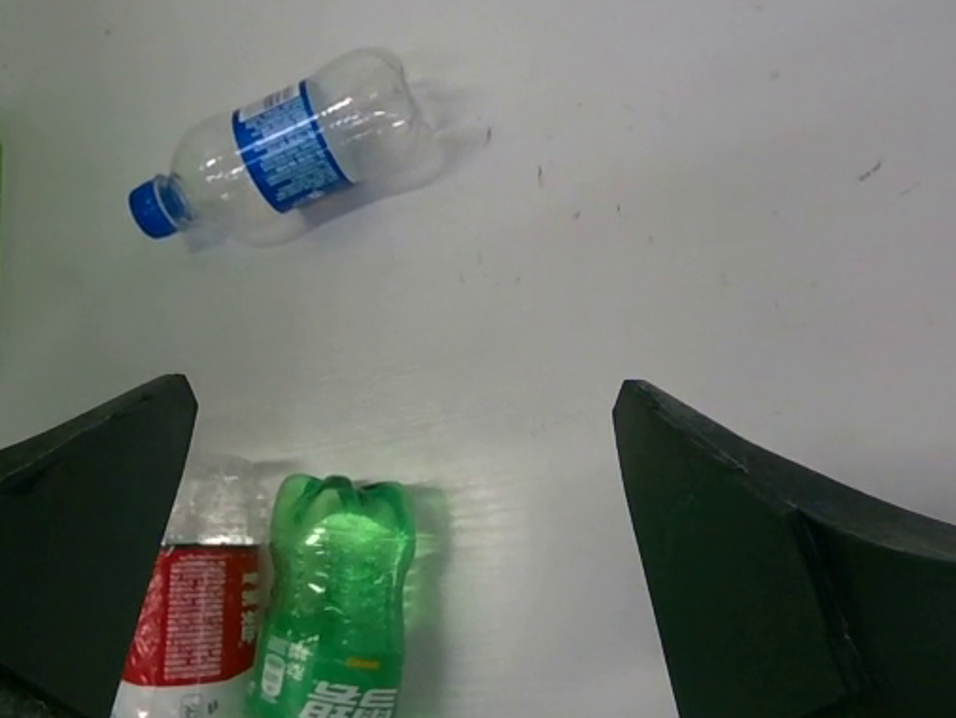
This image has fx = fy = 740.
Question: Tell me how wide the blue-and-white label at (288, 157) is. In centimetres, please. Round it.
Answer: 4 cm

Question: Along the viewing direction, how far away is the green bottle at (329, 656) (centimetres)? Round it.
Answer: 28 cm

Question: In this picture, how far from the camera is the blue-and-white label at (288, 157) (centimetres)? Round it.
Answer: 35 cm

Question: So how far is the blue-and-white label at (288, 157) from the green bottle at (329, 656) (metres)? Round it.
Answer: 0.22 m

